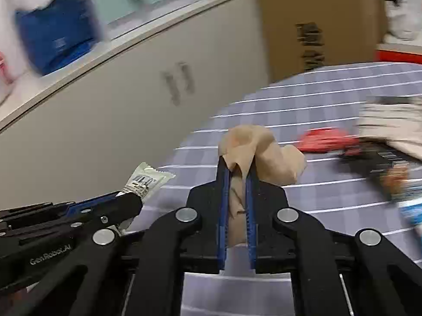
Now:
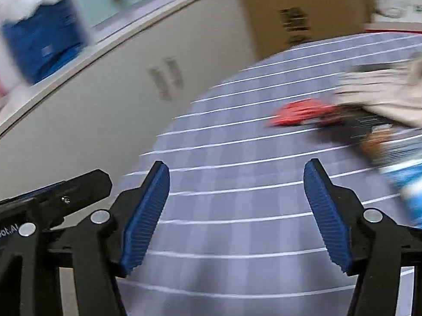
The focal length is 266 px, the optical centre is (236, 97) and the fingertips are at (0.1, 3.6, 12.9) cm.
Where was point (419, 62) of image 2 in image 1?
out of view
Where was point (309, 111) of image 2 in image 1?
[332, 141]
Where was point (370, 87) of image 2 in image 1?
[391, 121]
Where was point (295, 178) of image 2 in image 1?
[316, 206]
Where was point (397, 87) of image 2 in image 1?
[416, 123]
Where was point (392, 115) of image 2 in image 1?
[410, 152]
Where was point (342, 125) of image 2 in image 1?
[363, 158]
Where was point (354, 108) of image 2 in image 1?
[375, 142]
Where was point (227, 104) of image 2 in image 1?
[248, 123]
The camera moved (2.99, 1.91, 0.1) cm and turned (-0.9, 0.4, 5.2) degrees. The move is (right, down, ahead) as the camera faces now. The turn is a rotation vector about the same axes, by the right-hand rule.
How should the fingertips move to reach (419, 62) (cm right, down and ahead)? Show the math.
Same point in image 1: out of view, so can't triangulate
Depth ~ 25.4 cm
Right of the camera ~ 21.2 cm
Down from the camera ~ -4.1 cm
Offset = (right, down, depth) - fingertips = (21.2, -4.1, 25.4) - (0.1, 3.6, 12.9) = (21.1, -7.7, 12.5) cm
Between the fingers? no
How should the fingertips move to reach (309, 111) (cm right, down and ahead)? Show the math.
Same point in image 1: (332, 141)
Lens distortion: too large to triangulate
Depth ~ 27.4 cm
Right of the camera ~ 7.7 cm
Down from the camera ~ 1.5 cm
Offset = (right, down, depth) - fingertips = (7.7, 1.5, 27.4) - (0.1, 3.6, 12.9) = (7.6, -2.1, 14.5) cm
Between the fingers? no
